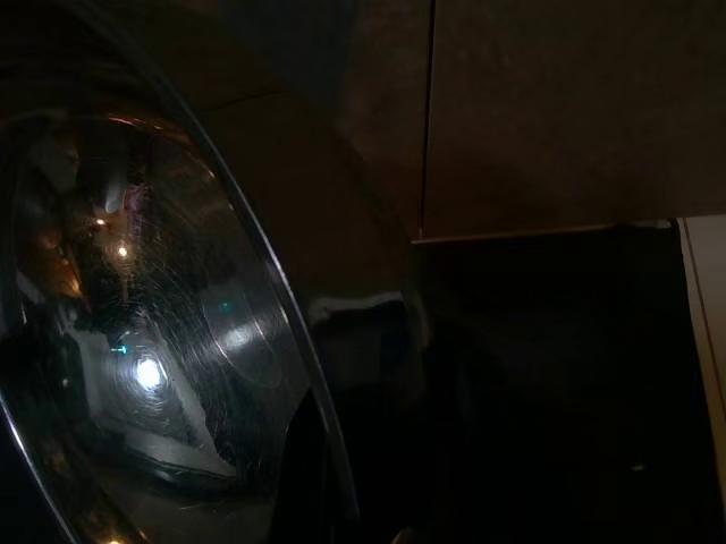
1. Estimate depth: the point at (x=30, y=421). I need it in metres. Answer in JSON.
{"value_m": 0.167}
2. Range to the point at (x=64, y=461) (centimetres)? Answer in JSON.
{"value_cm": 16.9}
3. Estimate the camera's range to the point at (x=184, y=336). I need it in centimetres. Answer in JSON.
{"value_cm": 15.4}
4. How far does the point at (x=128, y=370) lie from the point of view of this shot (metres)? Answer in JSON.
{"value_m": 0.168}
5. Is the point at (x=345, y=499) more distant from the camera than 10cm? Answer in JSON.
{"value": false}
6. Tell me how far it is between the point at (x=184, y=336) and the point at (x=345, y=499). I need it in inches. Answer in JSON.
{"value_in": 4.2}
